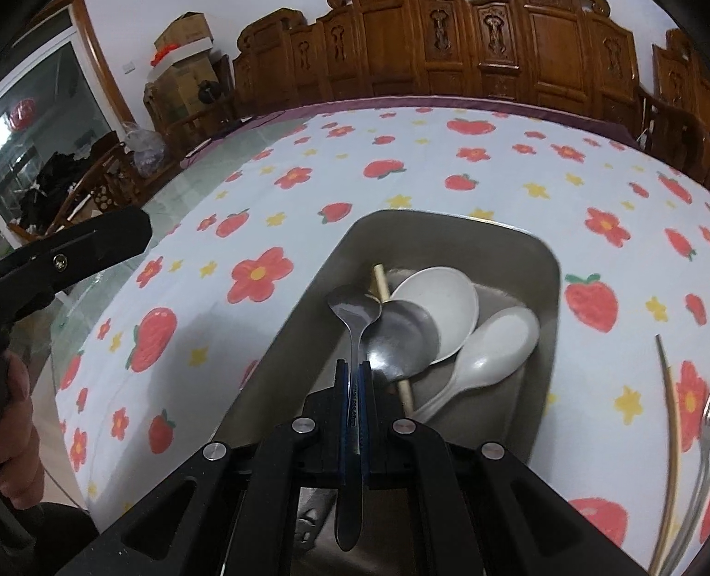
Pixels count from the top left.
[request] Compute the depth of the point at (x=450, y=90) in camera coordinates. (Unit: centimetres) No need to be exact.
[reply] approximately 89 centimetres
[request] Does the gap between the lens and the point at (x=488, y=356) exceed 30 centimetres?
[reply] nope
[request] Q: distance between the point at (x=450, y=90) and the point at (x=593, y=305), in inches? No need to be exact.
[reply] approximately 44 inches
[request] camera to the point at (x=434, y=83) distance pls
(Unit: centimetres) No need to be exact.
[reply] approximately 90 centimetres
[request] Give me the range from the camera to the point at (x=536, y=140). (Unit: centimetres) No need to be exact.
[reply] approximately 31 centimetres
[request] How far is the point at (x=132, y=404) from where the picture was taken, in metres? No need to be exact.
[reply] approximately 0.19 metres
